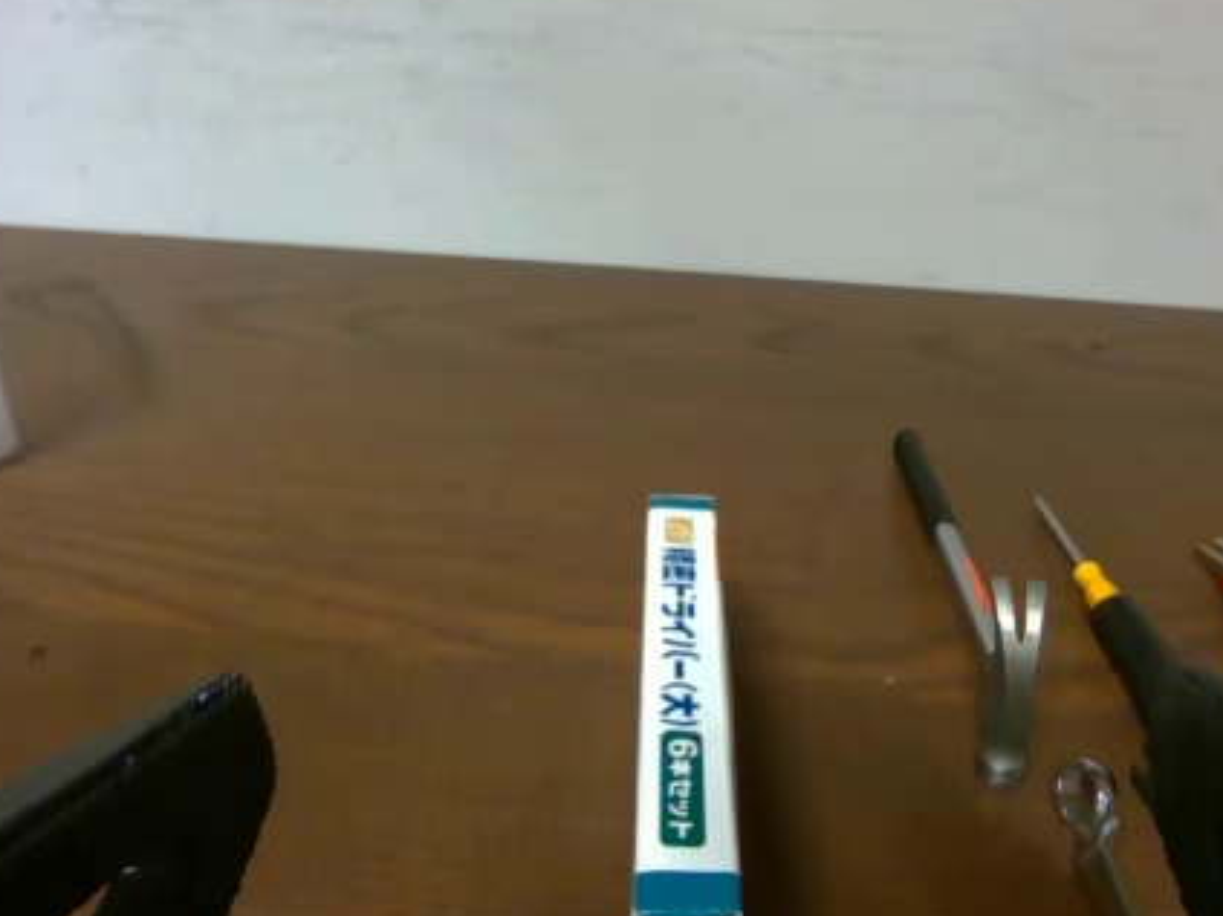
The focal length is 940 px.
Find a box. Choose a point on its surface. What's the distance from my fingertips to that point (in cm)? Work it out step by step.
Where the fingertips would meet: at (686, 748), depth ≈ 9.5 cm
Box: at (686, 859), depth ≈ 17.2 cm
Ahead = object depth - fingertip depth = 17.2 - 9.5 = 7.7 cm
Right of the fingertips ≈ 0.0 cm
Down from the fingertips ≈ 4.9 cm
Straight-line distance = √(ahead² + right² + down²) = √(7.7² + 0.0² + 4.9²) = 9.1 cm
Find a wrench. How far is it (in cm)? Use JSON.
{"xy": [1085, 781], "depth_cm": 28.7}
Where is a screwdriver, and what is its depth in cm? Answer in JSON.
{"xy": [1143, 663], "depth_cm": 31.7}
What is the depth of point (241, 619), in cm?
33.2
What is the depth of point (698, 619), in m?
0.229
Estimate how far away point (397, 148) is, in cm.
59.7
